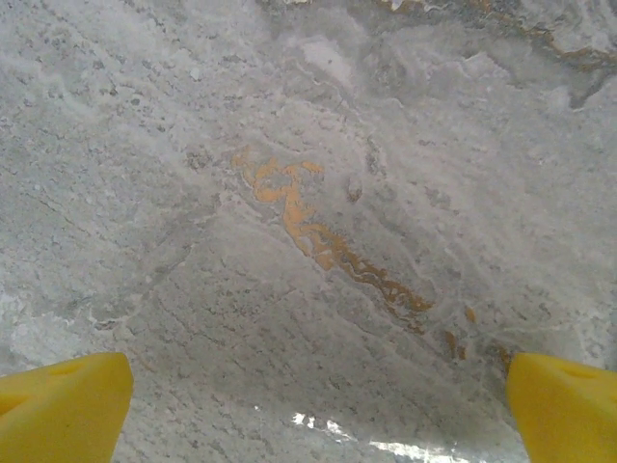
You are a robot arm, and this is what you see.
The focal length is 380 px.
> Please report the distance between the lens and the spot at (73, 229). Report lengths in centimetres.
Its depth is about 12 cm.
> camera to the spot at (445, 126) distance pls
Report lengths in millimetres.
About 105 mm from the camera.
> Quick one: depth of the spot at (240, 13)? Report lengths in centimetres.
Estimated at 11 cm.
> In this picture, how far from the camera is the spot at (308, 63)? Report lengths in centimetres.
It's roughly 11 cm from the lens.
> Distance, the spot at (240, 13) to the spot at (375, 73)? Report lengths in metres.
Estimated: 0.04 m.
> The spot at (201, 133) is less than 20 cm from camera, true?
yes
